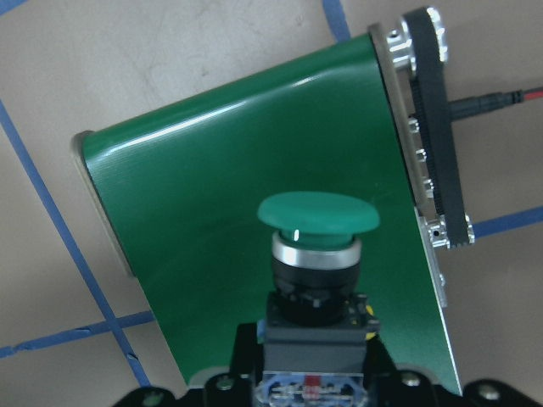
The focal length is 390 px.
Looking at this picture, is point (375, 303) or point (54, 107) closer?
point (375, 303)

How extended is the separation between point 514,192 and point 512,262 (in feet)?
0.155

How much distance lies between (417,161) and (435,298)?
0.230 feet

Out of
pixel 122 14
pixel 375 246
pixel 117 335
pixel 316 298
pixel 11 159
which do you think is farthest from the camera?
pixel 117 335

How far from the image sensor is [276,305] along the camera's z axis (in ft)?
0.468

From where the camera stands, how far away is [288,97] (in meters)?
0.174

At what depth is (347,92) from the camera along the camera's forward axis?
0.170m

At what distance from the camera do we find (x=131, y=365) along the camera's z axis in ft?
1.093

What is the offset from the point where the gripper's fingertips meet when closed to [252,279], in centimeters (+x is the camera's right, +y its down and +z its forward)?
(-2.4, -1.8, 4.4)

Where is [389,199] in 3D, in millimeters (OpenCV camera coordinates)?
(53, -1, 181)

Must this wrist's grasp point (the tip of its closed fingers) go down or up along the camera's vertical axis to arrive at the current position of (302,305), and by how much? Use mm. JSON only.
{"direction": "up", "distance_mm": 23}

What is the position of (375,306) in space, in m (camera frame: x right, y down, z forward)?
(0.051, 0.053, 0.200)

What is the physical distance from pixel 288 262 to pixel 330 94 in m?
0.078

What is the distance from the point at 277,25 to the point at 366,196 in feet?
0.398

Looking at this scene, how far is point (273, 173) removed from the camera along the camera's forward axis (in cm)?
18.6

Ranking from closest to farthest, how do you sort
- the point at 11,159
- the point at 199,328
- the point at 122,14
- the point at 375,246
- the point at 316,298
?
the point at 316,298
the point at 375,246
the point at 199,328
the point at 122,14
the point at 11,159

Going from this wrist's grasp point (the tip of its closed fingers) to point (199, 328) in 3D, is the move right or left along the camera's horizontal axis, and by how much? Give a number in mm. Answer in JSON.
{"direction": "left", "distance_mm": 54}

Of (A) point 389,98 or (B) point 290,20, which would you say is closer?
(A) point 389,98

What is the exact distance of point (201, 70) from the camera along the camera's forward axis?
0.815 ft

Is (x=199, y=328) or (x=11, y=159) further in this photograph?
(x=11, y=159)

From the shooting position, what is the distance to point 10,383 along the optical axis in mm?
367

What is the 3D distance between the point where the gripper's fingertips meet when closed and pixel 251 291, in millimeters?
54

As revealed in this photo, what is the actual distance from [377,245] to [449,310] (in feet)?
0.391

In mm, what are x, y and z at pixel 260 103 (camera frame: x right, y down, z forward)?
(-7, -45, 177)

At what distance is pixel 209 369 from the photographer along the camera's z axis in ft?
0.740

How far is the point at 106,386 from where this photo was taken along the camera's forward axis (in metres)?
0.346

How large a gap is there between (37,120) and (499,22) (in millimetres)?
302
